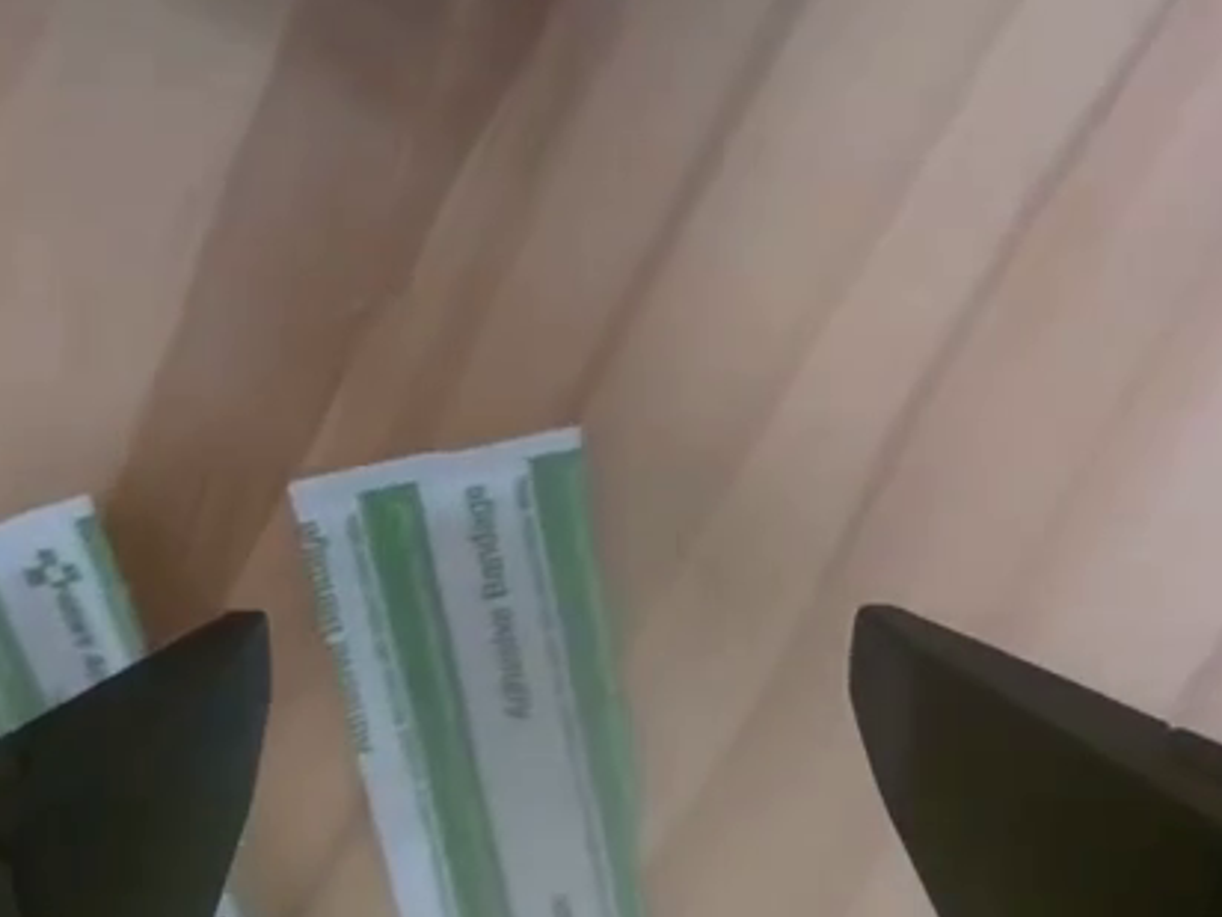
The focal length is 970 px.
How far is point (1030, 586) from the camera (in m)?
0.13
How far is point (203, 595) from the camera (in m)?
0.11
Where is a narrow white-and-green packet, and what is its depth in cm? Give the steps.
Location: (443, 535)
Endpoints: (360, 763), (623, 718)
Apparent span = √((623 − 360)² + (763 − 718)²) = 267 px
Actual span ≈ 3.3 cm
Depth = focal length × actual span ÷ apparent span = 970 × 3.3 ÷ 267 = 12.0 cm
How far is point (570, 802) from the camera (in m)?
0.12
